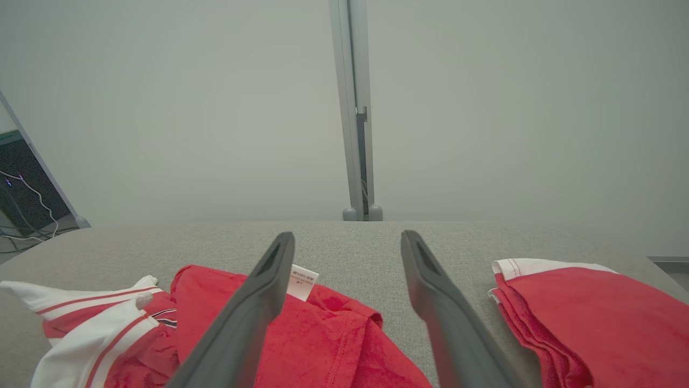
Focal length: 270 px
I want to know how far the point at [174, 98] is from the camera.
66.7 cm.
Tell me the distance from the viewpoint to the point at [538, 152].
61.1 cm.
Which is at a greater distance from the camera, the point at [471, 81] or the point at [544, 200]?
The point at [544, 200].
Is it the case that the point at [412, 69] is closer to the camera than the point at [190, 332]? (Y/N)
N.
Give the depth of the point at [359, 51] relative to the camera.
56.8 cm.
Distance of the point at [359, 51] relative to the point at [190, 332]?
59.4 cm.
